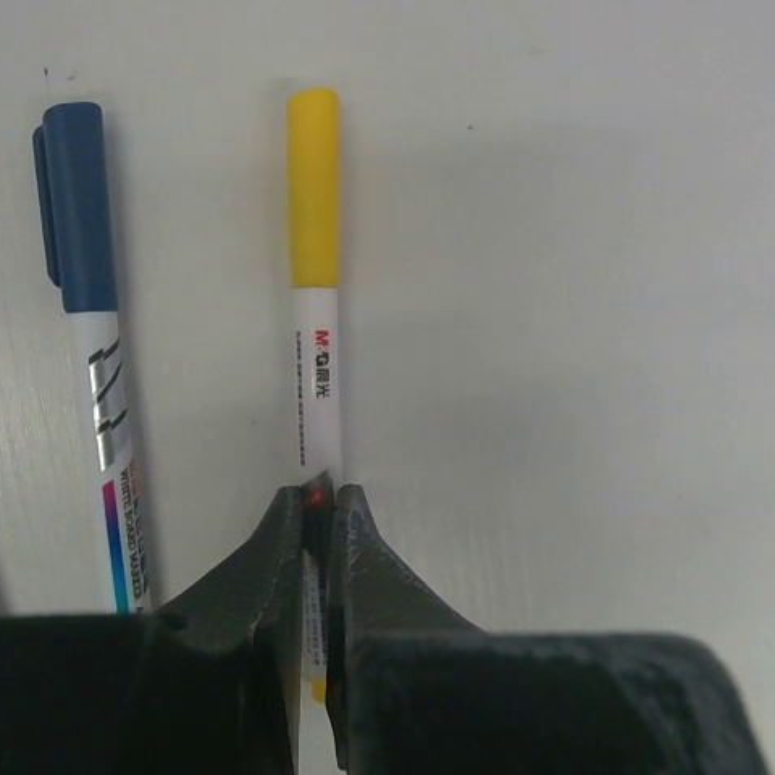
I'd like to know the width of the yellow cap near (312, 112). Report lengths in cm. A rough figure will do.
Approximately 1 cm.
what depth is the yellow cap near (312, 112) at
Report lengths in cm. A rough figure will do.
Approximately 13 cm.
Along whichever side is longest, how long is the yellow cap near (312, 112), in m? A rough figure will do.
Maybe 0.04 m.
